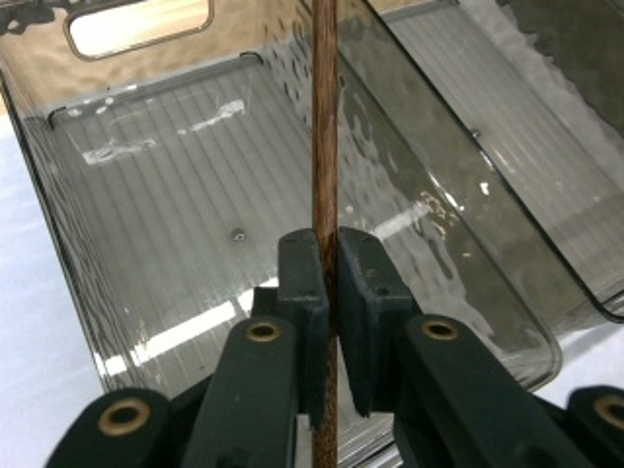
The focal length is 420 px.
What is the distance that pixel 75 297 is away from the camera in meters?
0.145

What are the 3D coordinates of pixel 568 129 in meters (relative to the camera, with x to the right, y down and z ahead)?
(0.188, -0.077, 0.320)

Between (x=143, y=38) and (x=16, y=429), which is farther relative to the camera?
(x=143, y=38)

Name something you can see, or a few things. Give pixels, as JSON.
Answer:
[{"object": "chopstick", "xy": [324, 137]}]

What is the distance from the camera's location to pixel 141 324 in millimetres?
214

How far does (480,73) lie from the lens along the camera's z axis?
332mm

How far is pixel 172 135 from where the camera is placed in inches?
10.36

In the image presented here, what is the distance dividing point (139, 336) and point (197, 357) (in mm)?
32

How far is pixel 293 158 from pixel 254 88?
2.42 inches

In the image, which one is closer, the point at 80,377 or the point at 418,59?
the point at 80,377

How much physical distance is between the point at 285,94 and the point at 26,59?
15.4 cm

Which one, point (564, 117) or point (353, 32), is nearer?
point (353, 32)

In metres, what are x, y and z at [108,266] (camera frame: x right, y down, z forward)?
(-0.111, 0.018, 0.223)

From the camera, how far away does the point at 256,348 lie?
0.217ft

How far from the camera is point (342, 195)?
0.265 metres

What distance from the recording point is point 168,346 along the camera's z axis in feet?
0.695

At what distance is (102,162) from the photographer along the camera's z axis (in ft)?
0.813
